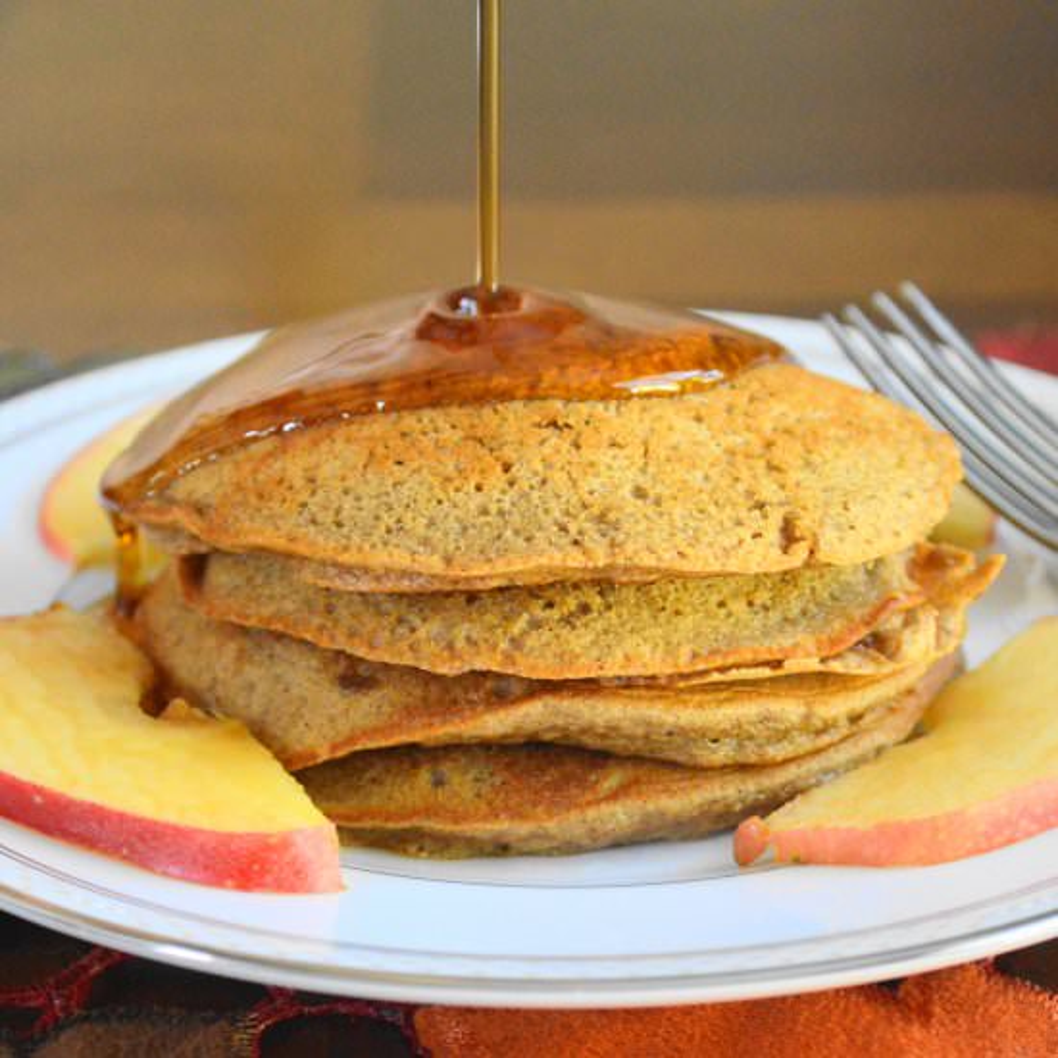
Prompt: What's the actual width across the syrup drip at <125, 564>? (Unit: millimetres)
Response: 4 millimetres

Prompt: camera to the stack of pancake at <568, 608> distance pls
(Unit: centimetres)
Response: 26.5 centimetres

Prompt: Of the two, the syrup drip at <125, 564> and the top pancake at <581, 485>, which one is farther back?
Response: the syrup drip

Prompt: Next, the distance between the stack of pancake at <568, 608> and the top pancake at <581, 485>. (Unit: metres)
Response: 0.015 metres

